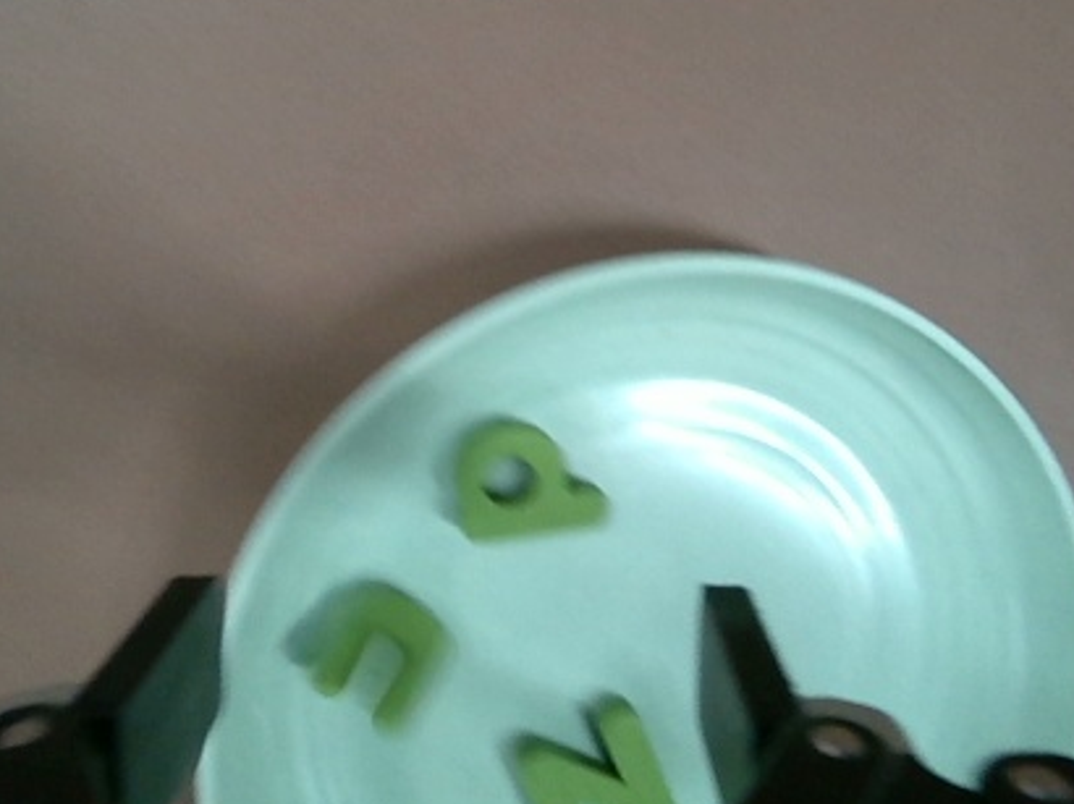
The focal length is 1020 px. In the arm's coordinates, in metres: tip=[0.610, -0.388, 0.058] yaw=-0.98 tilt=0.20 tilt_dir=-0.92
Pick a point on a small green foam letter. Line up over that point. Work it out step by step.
Small green foam letter: pixel (564, 784)
Spot straight below the gripper: (424, 534)
Error right in the image ≈ 0.030 m
Error up in the image ≈ -0.060 m
Image right, in the arm's axes = (cos(yaw), sin(yaw)) = (cos(-0.98), sin(-0.98)) = (0.557, -0.830)
Image up, in the arm's axes = (-sin(yaw), cos(yaw)) = (0.830, 0.557)
Move = error right × image right + error up × image up = 0.030 × (0.557, -0.830) + (-0.060) × (0.830, 0.557) = (-0.033, -0.058) m
Goal = tip + move = (0.610, -0.388) + (-0.033, -0.058) = (0.577, -0.446) m
Distance to move = √((-0.033)² + (-0.058)²) = 0.067 m
Lined up before moving (within 0.02 m)? 0.067 ≥ 0.02, so no
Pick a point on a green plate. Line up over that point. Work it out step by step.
Green plate: pixel (781, 436)
Spot straight below the gripper: (424, 534)
Error right in the image ≈ 0.082 m
Error up in the image ≈ 0.017 m
Image right, in the arm's axes = (cos(yaw), sin(yaw)) = (cos(-0.98), sin(-0.98)) = (0.557, -0.830)
Image up, in the arm's axes = (-sin(yaw), cos(yaw)) = (0.830, 0.557)
Move = error right × image right + error up × image up = 0.082 × (0.557, -0.830) + 0.017 × (0.830, 0.557) = (0.060, -0.059) m
Goal = tip + move = (0.610, -0.388) + (0.060, -0.059) = (0.670, -0.447) m
Distance to move = √(0.060² + (-0.059)²) = 0.084 m
Lined up before moving (within 0.02 m)? 0.084 ≥ 0.02, so no
